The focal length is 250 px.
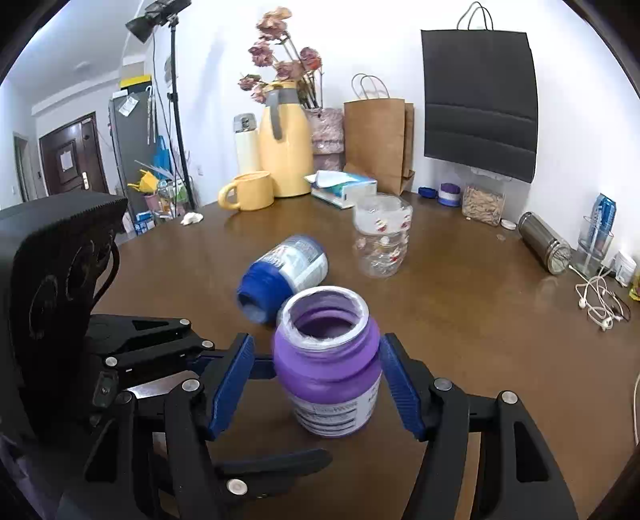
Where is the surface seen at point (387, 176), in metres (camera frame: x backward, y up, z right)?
(-0.618, 0.260, 0.191)

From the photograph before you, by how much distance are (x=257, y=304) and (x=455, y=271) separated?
0.269m

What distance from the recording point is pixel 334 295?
0.417 feet

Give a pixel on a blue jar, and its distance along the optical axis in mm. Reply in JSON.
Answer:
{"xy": [284, 275], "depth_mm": 216}

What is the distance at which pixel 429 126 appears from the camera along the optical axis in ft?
1.429

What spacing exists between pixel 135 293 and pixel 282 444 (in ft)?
1.031

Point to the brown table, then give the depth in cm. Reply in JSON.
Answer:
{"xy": [480, 320], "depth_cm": 22.9}

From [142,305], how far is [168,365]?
8.85 inches

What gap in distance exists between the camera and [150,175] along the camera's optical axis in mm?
1997

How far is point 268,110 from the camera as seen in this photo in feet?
1.679

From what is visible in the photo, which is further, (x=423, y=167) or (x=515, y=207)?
(x=423, y=167)

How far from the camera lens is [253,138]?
551 mm

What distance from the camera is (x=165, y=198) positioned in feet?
5.751

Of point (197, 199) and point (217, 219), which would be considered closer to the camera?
point (217, 219)

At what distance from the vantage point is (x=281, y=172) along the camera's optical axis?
0.579 meters

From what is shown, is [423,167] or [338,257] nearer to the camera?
[338,257]

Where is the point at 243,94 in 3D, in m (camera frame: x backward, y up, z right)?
(-0.955, 0.881, -0.368)

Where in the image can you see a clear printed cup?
(381, 236)

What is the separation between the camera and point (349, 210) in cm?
51.8

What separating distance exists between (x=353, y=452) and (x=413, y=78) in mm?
756
